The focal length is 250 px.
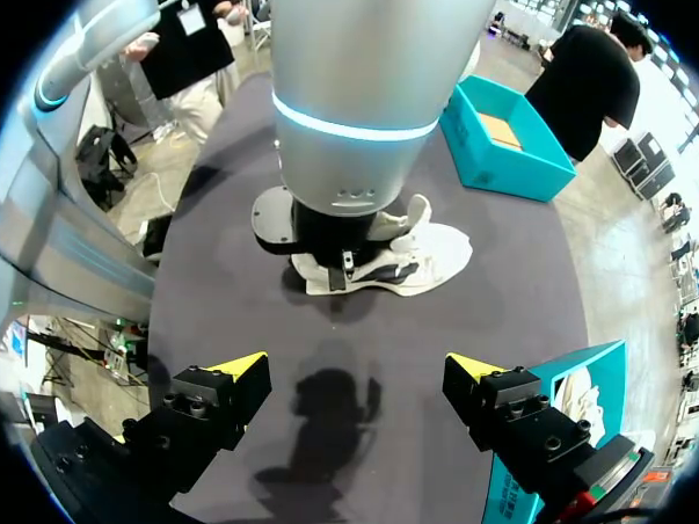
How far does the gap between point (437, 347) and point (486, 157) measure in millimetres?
371

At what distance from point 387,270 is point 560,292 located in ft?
1.456

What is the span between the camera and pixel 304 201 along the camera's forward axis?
160mm

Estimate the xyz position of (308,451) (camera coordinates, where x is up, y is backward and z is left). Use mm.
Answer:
(-292, -290, 66)

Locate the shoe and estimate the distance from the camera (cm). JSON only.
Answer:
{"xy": [429, 255], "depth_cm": 34.5}

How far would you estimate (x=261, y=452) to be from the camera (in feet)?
0.927

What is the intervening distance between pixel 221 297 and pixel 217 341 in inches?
2.98

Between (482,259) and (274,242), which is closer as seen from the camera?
(274,242)

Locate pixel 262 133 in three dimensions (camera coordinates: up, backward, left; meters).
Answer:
(0.322, -0.526, 0.220)

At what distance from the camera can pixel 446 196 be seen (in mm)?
475

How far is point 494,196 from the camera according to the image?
487mm

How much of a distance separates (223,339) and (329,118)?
1.230 ft

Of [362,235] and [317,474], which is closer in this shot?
[362,235]

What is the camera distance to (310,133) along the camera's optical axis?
0.105 meters

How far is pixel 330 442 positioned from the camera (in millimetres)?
299

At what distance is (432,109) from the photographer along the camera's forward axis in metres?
0.093

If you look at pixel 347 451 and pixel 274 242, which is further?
pixel 347 451

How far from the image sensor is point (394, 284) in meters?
0.375
